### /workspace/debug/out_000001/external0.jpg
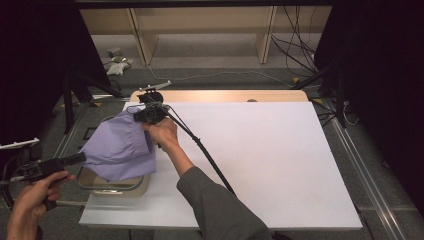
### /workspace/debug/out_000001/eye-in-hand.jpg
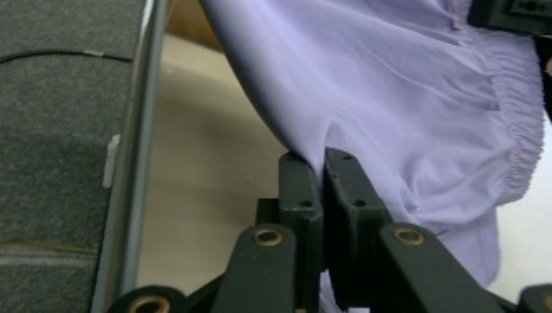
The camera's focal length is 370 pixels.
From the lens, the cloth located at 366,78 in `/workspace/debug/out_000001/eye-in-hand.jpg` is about 19.7 cm away.
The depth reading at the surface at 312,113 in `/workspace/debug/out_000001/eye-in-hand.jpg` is 12.2 cm.
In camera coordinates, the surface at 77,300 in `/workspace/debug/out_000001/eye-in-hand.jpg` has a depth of 73.2 cm.
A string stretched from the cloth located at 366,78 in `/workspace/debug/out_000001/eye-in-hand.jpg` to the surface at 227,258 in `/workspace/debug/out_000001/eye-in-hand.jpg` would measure 14.3 cm.
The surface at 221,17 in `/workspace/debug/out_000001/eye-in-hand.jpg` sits 12.6 cm from the camera.
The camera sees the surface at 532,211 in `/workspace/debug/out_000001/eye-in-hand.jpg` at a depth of 52.5 cm.
